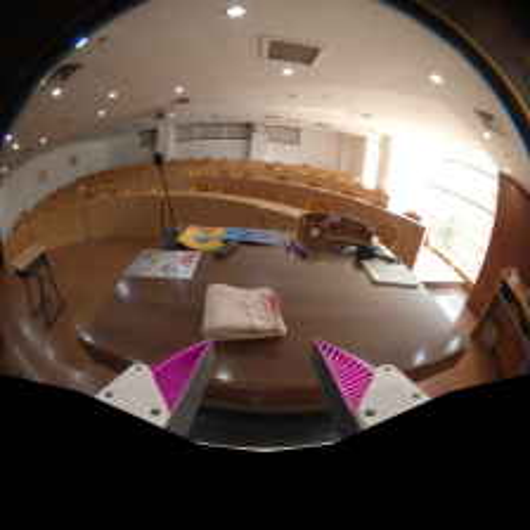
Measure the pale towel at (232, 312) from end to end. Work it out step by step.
True size ≈ 18.1 cm
Opposite edges: (204, 312), (278, 312)
Size in the image = 278 − 204 = 74 px
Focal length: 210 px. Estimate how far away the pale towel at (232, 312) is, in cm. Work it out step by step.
Distance from the camera = focal length × true size / size in the image = 210 × 18.1 / 74 = 51.4 cm
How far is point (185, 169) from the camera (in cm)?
484.0
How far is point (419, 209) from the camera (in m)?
4.209
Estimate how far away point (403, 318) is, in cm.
55.1
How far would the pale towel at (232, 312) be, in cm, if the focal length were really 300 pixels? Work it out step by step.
Distance from the camera = focal length × true size / size in the image = 300 × 18.1 / 74 = 73.4 cm
